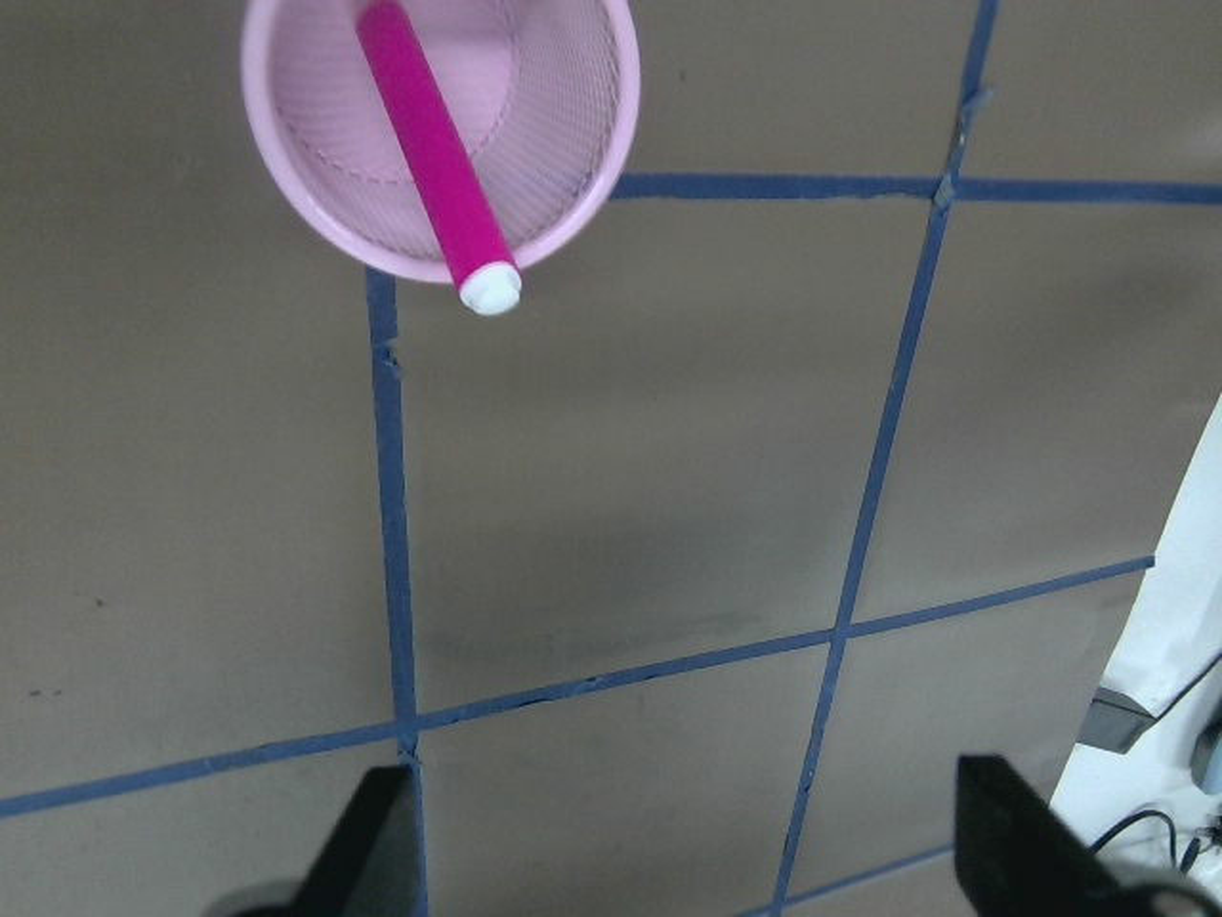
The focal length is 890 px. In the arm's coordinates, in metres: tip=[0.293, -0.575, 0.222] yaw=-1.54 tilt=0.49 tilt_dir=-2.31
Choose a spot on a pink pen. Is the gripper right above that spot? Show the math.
Pink pen: pixel (485, 276)
Going straight down, the gripper lands at: (444, 389)
Offset right in the image: about -0.007 m (measured parallel to the ground, though from here the point appears right of the landing spot)
Offset up in the image: about 0.071 m
Image right, in the arm's axes = (cos(yaw), sin(yaw)) = (cos(-1.54), sin(-1.54)) = (0.031, -1.000)
Image up, in the arm's axes = (-sin(yaw), cos(yaw)) = (1.000, 0.031)
Move = offset right * image right + offset up * image up = -0.007 * (0.031, -1.000) + 0.071 * (1.000, 0.031) = (0.071, 0.009) m
Target = tip + move = (0.293, -0.575) + (0.071, 0.009) = (0.364, -0.566) m
Length of the move = sqrt(0.071^2 + 0.009^2) = 0.072 m
Lined up (within 0.02 m)? 0.072 >= 0.02, so no
